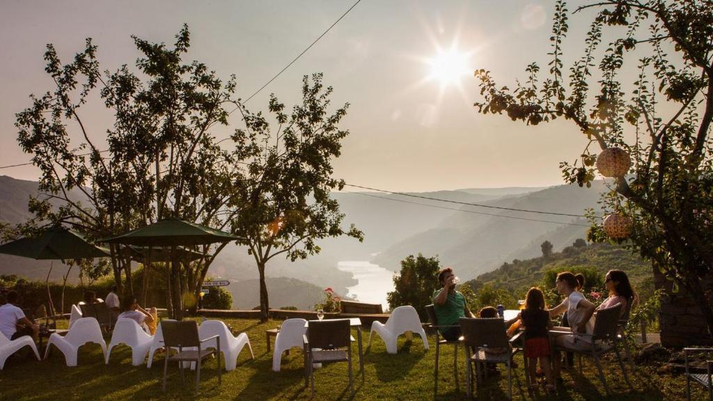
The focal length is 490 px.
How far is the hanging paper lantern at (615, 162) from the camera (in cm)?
457.0
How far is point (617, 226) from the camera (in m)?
4.711
